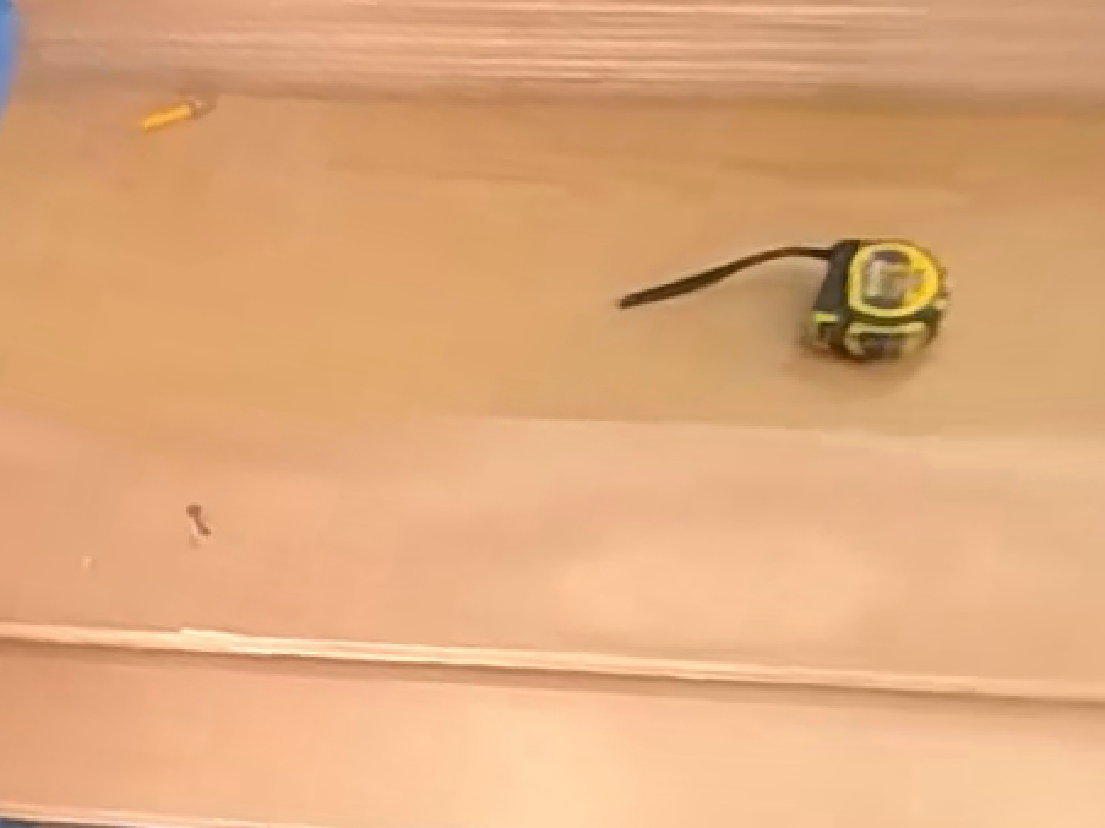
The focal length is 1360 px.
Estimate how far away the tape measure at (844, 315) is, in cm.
80.3
